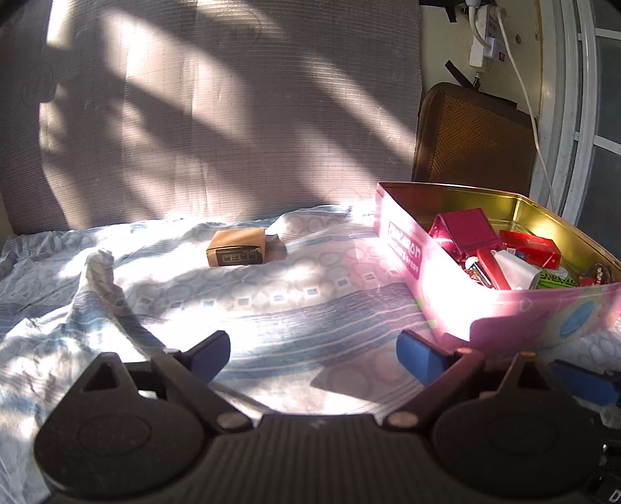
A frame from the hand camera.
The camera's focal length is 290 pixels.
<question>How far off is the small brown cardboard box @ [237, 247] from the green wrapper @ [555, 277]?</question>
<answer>14.9 inches</answer>
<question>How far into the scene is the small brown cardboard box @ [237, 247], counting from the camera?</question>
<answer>12.2 inches</answer>
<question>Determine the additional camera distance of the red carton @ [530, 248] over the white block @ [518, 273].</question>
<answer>2.0 inches</answer>
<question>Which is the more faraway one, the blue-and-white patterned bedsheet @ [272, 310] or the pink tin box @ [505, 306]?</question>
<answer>The blue-and-white patterned bedsheet</answer>
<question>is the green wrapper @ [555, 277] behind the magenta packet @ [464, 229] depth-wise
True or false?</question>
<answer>False</answer>
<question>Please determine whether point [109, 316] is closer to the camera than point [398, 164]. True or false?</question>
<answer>True</answer>
